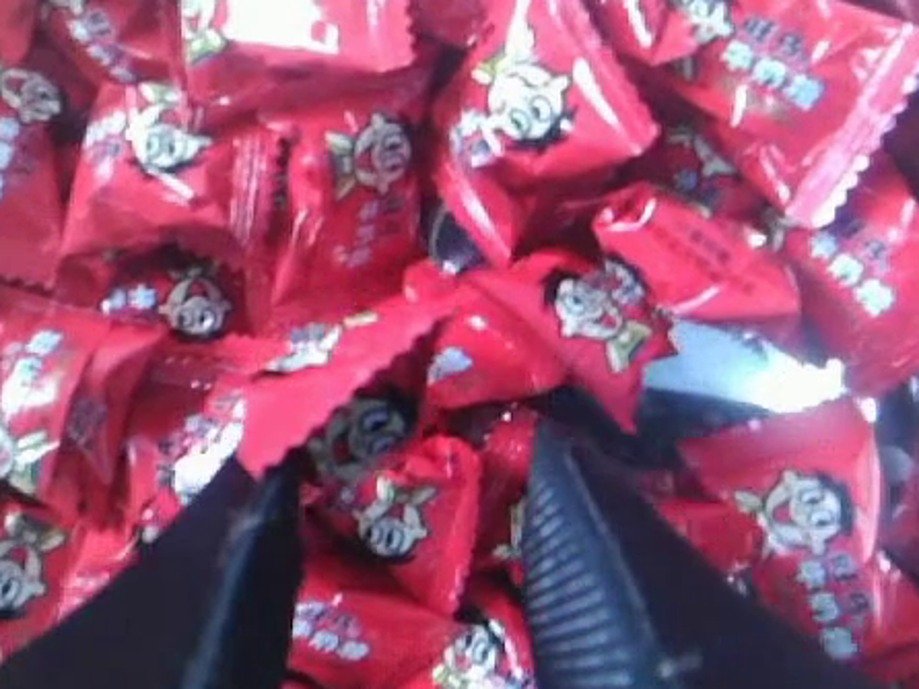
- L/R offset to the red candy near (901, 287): Right 6.9 centimeters
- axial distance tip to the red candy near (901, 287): 3.0 centimeters
